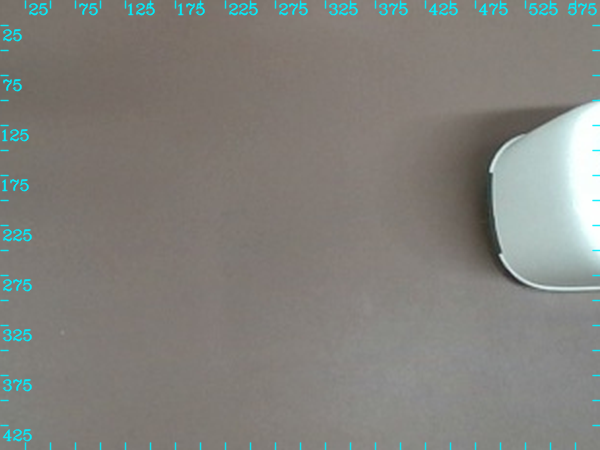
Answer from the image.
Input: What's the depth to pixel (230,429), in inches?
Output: 24.5
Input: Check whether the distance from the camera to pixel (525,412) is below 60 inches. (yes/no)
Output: Yes.
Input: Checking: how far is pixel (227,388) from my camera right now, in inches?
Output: 24.7
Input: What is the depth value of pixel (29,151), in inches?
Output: 24.9
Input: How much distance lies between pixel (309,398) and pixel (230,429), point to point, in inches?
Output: 2.7
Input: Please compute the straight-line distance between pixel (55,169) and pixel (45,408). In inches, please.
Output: 7.8
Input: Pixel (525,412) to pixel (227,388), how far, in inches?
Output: 9.8
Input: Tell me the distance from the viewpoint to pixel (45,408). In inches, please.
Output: 24.1
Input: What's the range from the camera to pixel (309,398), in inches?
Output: 24.9
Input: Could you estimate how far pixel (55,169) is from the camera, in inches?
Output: 24.9
